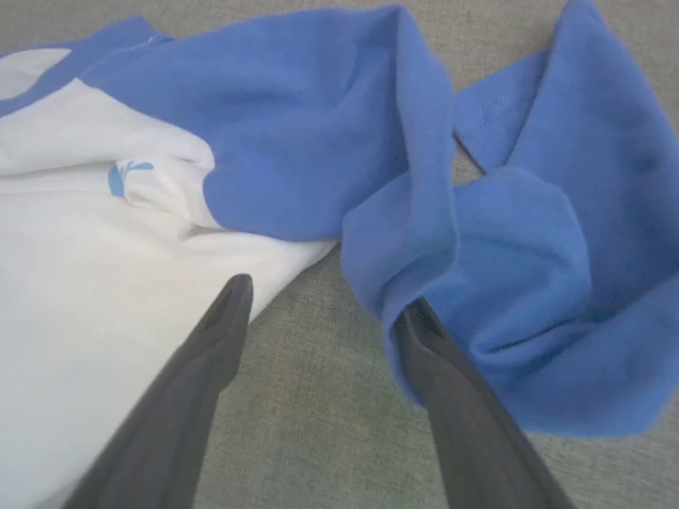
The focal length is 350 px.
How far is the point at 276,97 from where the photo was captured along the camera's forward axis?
0.468 feet

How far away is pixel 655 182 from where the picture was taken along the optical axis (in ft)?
0.436

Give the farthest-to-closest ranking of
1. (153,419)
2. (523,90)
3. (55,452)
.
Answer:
(523,90)
(55,452)
(153,419)

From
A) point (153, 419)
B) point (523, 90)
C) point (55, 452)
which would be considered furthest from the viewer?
point (523, 90)

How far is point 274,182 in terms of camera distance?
0.452ft

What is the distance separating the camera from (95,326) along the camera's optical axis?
0.138 meters

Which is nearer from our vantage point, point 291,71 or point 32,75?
point 291,71

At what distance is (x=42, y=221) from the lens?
0.477ft

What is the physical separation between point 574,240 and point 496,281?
0.099 feet

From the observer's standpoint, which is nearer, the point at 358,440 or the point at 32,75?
the point at 358,440

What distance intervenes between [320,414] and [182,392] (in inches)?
3.12

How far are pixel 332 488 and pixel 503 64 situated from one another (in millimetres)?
197

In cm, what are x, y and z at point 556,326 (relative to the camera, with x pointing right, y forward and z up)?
(7.7, 13.1, -2.6)

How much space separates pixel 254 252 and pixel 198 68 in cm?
8.0

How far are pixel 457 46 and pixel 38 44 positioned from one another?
0.796 feet

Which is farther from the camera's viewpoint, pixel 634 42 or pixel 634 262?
pixel 634 42

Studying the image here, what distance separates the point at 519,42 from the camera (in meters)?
0.173

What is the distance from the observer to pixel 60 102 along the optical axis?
0.486ft

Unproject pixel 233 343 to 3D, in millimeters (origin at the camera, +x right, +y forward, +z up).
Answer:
(-26, 83, -22)

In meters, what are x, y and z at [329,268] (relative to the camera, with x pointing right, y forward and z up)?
(-0.004, 0.145, -0.006)

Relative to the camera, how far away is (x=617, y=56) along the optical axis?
145 mm

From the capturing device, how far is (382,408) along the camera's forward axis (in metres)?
0.133
